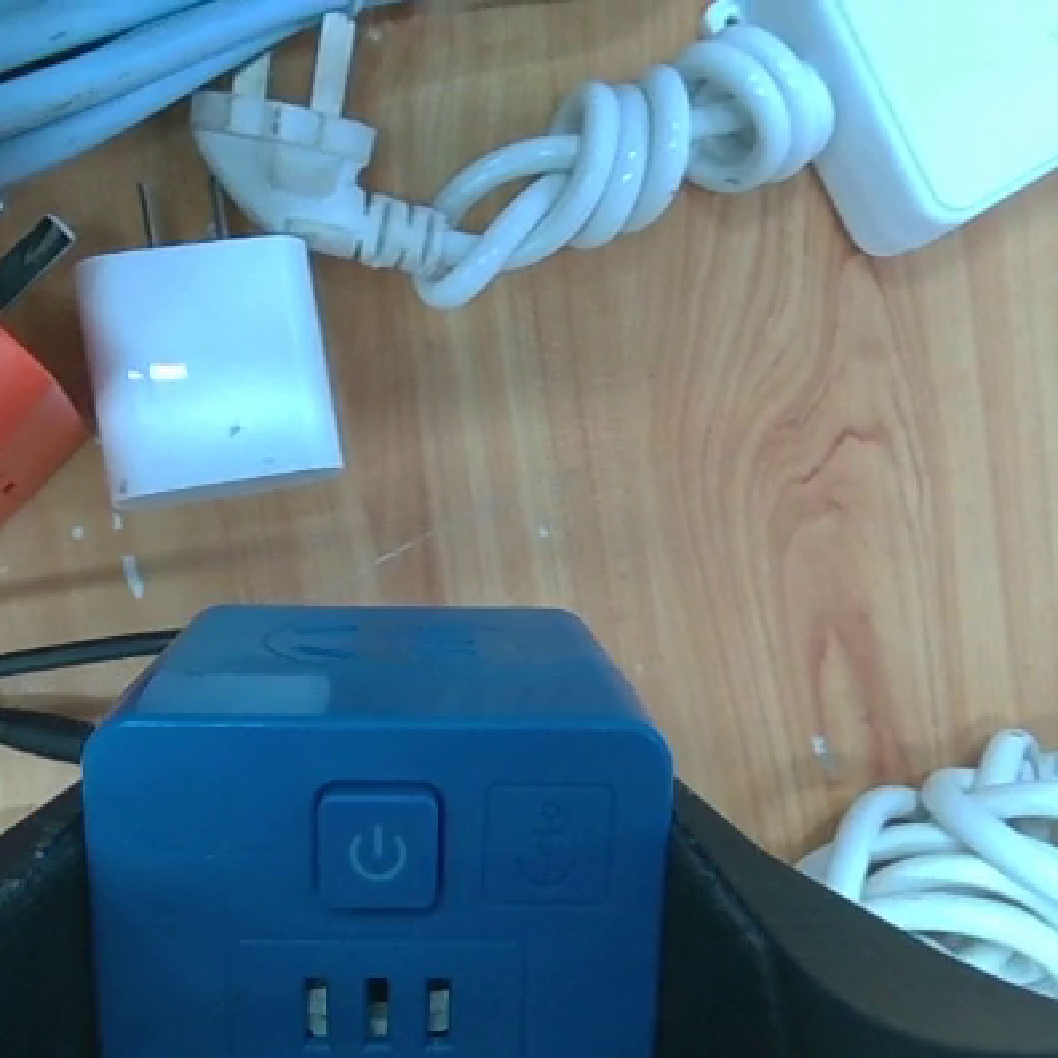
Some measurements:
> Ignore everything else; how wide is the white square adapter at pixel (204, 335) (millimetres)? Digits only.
40
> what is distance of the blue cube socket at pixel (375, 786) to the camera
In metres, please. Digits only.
0.113
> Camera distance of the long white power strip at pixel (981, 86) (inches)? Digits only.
8.7
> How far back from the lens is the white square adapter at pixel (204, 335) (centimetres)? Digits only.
19.9
